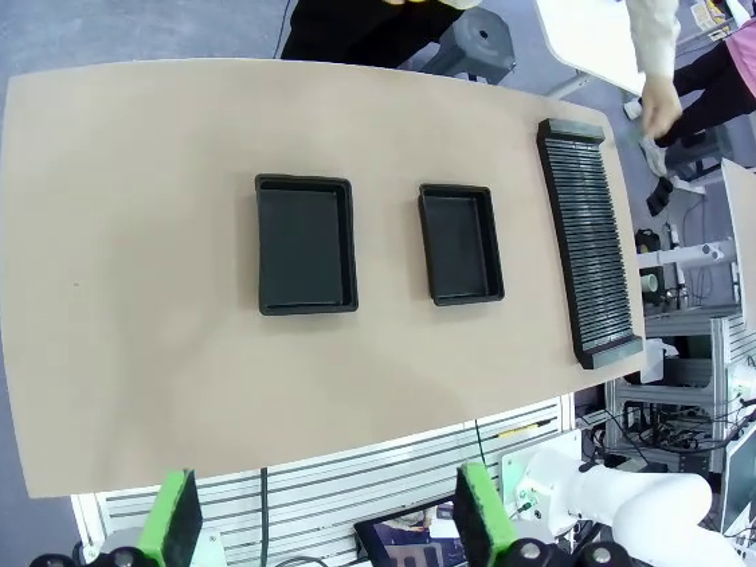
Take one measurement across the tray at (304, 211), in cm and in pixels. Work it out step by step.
True span: about 12.7 cm
Edges: (261, 245), (353, 242)
Span in the image = sqrt((353 - 261)^2 + (245 - 242)^2) = 92 px
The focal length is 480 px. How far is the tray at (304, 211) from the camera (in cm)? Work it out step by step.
Distance = focal length * true span / span in the image = 480 * 12.7 / 92 = 66.3 cm
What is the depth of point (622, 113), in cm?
228.6
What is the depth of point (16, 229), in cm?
54.0
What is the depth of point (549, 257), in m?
0.829
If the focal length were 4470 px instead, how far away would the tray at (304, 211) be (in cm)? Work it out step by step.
Distance = focal length * true span / span in the image = 4470 * 12.7 / 92 = 617.1 cm
